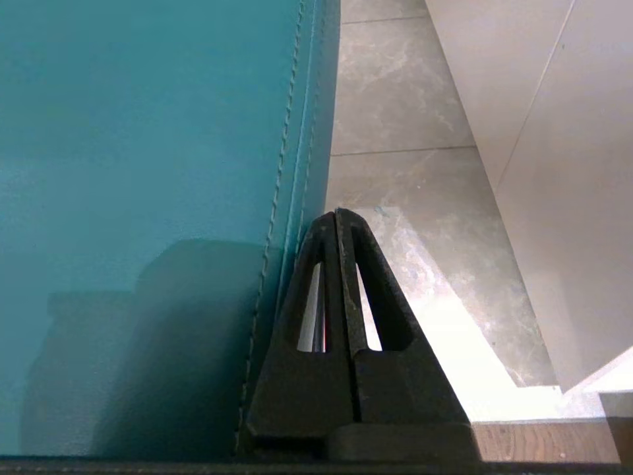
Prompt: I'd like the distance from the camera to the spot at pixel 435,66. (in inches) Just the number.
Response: 45.8

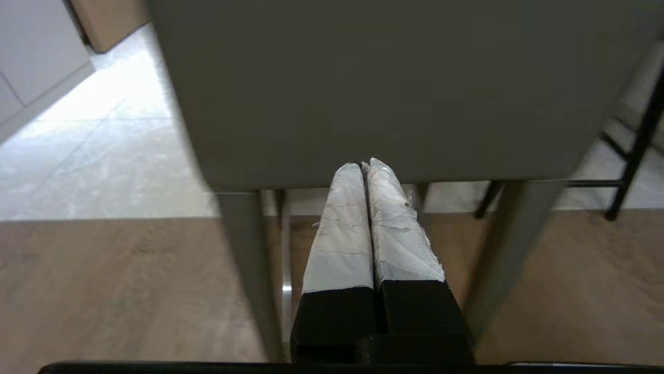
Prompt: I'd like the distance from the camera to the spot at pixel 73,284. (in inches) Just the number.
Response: 33.7

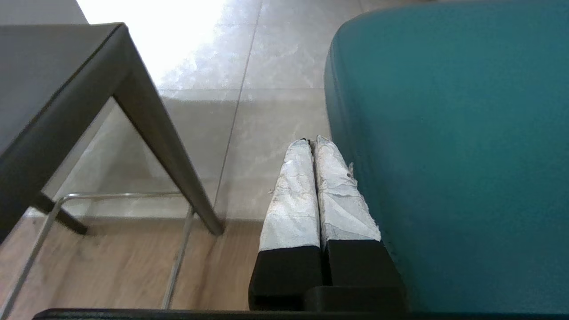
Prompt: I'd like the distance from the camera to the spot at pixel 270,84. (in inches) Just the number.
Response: 48.3

